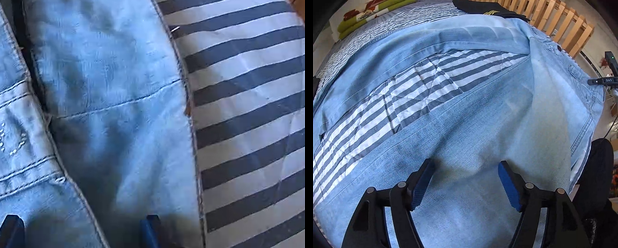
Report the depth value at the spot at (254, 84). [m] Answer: 0.165 m.
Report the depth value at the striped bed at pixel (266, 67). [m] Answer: 0.169 m.
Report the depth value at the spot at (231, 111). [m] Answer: 0.159 m.
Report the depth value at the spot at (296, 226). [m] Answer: 0.144 m.
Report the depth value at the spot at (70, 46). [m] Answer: 0.155 m.
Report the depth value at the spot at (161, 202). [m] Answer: 0.126 m.
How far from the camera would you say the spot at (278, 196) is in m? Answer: 0.148 m.
